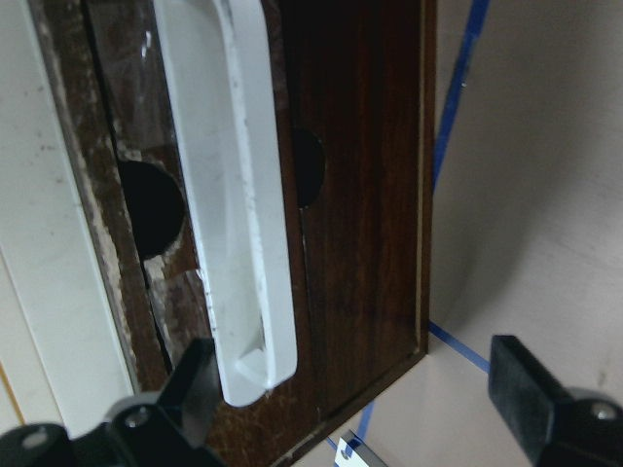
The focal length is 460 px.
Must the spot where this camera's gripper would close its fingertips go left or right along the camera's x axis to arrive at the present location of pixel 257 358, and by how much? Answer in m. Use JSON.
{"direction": "left", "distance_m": 0.040}

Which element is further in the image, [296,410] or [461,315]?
[461,315]

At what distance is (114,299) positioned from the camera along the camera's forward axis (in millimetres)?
170

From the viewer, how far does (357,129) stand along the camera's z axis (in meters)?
0.236

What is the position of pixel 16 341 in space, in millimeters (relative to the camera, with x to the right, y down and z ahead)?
(-104, 38, 156)

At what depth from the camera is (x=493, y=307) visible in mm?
292

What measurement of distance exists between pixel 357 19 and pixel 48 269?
0.171 metres

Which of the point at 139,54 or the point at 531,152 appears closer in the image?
the point at 139,54

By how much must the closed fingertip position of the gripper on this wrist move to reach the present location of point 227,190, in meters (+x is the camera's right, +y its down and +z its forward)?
(-0.048, -0.055, 0.022)

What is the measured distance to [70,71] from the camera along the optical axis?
141mm

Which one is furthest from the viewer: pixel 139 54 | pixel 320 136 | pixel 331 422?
pixel 331 422

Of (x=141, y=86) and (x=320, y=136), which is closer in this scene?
(x=141, y=86)

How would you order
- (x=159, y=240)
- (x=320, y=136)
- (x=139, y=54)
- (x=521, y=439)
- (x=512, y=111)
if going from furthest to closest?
(x=512, y=111)
(x=320, y=136)
(x=159, y=240)
(x=139, y=54)
(x=521, y=439)

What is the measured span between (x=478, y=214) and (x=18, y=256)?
235 millimetres

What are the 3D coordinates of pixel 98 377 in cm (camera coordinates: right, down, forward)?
(-8.6, 5.7, 17.8)

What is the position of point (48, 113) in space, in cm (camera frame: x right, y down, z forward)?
(-8.7, -3.8, 14.5)

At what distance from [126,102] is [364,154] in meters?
0.127

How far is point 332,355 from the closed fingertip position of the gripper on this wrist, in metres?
0.113

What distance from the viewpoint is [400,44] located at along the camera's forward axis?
0.242 meters

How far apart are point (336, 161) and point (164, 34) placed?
0.339ft

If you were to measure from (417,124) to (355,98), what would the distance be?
0.055 metres

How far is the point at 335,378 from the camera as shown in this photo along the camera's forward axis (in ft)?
0.901

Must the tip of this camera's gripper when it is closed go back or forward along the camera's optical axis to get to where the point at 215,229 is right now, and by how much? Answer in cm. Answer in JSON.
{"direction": "forward", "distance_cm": 2.5}

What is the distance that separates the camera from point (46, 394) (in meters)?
0.167

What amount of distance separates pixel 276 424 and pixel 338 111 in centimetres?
16.9

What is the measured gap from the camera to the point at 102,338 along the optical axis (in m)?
0.174

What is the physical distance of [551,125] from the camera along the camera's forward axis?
0.233m
